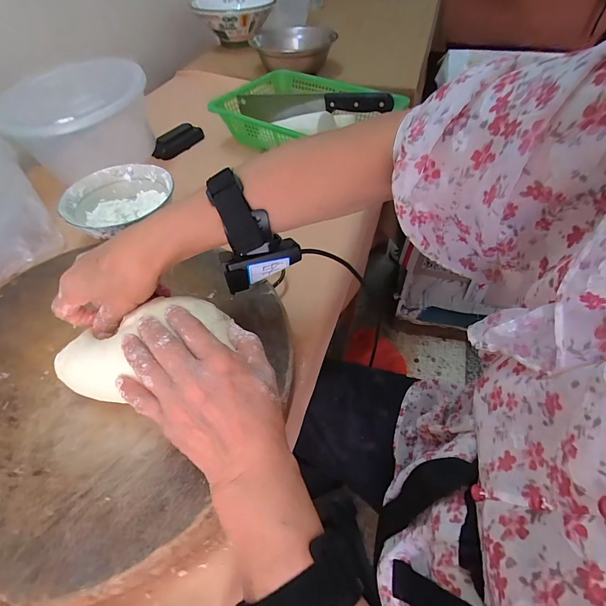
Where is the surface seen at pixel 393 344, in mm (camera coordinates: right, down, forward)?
(310, 143, 1222)

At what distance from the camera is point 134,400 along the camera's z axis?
0.838 ft

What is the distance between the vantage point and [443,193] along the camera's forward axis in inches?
9.39

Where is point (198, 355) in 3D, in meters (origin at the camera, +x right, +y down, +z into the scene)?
(-0.072, 0.037, 0.248)

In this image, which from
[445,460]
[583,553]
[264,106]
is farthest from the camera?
[264,106]

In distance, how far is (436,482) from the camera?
0.307 metres

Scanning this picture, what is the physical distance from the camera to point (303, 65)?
85.1 centimetres

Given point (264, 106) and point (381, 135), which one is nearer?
point (381, 135)

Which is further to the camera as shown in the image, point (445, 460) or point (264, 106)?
point (264, 106)

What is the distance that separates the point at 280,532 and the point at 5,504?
0.218 metres

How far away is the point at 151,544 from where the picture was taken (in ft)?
0.810

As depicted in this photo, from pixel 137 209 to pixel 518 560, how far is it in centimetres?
57.0

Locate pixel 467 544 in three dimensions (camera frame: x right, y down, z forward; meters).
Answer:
(0.119, 0.175, 0.258)

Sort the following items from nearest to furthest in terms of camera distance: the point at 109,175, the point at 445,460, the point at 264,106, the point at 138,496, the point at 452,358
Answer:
the point at 138,496 → the point at 445,460 → the point at 109,175 → the point at 264,106 → the point at 452,358

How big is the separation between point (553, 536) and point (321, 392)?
32.4cm

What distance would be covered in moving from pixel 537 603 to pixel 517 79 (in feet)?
0.886

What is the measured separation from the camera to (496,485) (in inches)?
8.29

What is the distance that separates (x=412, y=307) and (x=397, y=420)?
28.99 inches

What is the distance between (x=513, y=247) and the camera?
0.772 ft

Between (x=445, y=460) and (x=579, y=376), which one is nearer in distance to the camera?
(x=579, y=376)

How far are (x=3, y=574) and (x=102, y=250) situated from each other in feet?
0.759

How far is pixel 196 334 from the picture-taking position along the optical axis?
25.6 cm

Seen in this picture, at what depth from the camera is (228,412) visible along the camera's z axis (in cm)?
23.0
